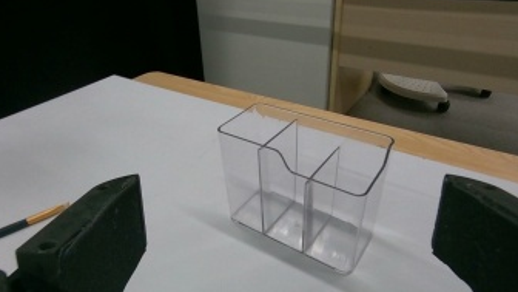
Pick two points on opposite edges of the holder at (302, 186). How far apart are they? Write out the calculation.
Physical size: about 11.1 cm
Edge pixels: (280, 241), (310, 116)
Size in the image = sqrt((310 - 280)^2 + (241 - 116)^2) = 129 px
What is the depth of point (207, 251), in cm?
29.8
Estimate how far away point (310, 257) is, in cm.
28.5
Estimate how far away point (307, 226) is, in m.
0.265
